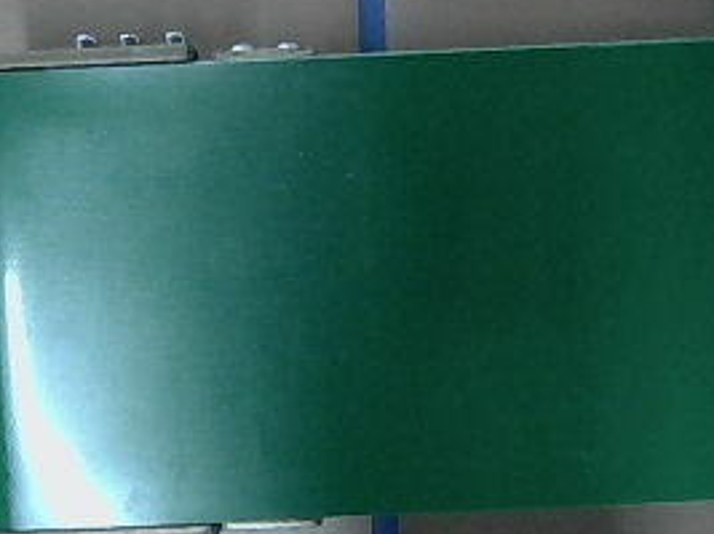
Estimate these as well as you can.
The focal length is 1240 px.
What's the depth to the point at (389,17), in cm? 46.1
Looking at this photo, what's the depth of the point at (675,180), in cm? 39.6
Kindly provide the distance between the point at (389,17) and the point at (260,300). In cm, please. 13.0
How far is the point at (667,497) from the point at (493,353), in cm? 7.3
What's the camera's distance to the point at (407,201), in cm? 39.4
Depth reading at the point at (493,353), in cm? 39.8
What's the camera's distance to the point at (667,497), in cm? 40.1
